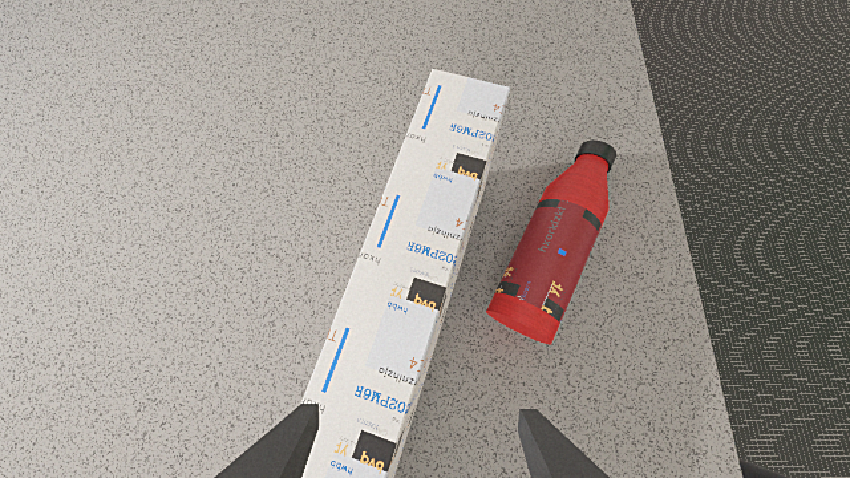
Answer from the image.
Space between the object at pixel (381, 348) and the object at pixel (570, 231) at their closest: 2.9 cm
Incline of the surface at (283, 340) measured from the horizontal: 0 degrees
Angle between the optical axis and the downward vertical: 17 degrees
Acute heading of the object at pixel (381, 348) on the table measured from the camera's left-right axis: 72 degrees
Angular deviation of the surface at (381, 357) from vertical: 90 degrees
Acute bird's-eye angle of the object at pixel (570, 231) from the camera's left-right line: 62 degrees
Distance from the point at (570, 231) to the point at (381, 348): 17.0 cm
